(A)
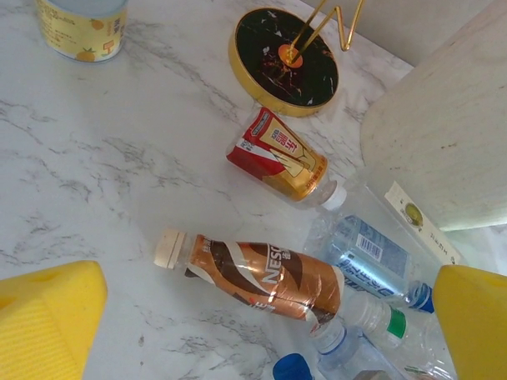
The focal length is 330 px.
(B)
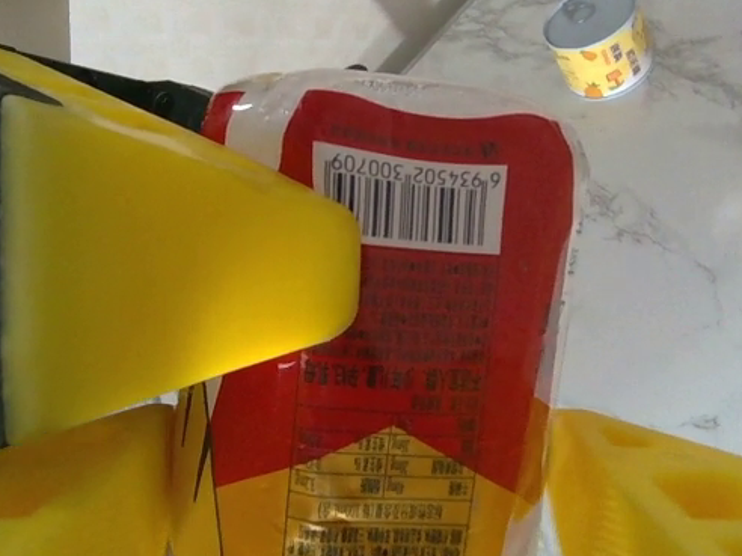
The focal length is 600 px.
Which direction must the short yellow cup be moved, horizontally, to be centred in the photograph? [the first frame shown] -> right
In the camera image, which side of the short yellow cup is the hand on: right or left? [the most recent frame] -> left
